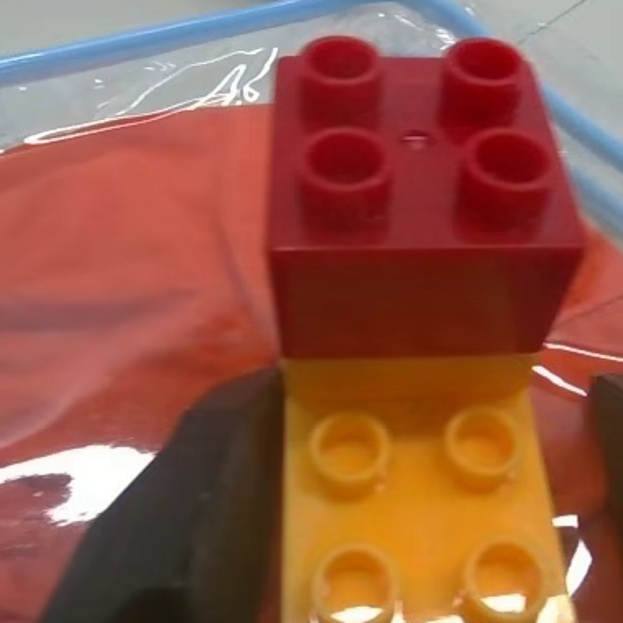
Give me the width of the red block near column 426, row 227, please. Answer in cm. about 3.5cm
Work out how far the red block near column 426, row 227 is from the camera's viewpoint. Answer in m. about 0.071m
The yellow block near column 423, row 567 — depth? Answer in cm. about 7.5cm
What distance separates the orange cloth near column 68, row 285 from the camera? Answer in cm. about 10.7cm
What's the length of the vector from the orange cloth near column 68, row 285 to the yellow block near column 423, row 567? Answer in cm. about 7.6cm
